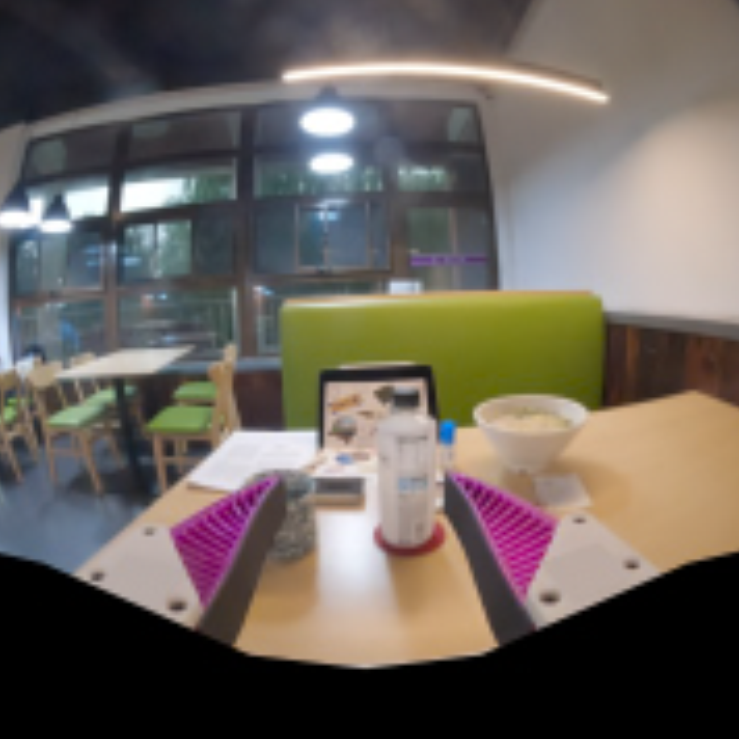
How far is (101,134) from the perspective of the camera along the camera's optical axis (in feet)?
7.33

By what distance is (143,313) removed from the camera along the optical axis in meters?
2.84

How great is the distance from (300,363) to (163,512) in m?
0.92

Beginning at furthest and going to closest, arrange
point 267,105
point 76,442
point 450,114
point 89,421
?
1. point 450,114
2. point 267,105
3. point 76,442
4. point 89,421

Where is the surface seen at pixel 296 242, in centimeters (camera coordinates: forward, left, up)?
(303.6, 64.7, 111.4)

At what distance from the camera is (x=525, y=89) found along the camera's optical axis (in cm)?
186.3

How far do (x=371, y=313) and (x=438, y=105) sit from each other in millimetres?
2992

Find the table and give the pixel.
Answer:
(691, 479)

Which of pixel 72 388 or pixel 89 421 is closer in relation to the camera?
pixel 89 421

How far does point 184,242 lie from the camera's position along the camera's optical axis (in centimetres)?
284.7

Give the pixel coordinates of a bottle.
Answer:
[408,483]

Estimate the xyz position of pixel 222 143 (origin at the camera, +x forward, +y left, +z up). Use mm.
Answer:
(2700, 1392, 2085)

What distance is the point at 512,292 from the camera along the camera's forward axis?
1308 millimetres

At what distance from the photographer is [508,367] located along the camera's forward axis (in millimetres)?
1310

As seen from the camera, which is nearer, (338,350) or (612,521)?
(612,521)

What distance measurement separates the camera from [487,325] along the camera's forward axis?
1291mm

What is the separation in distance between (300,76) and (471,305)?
1.02 metres

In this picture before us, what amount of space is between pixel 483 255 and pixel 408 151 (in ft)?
4.08

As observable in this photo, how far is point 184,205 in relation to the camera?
2767 millimetres
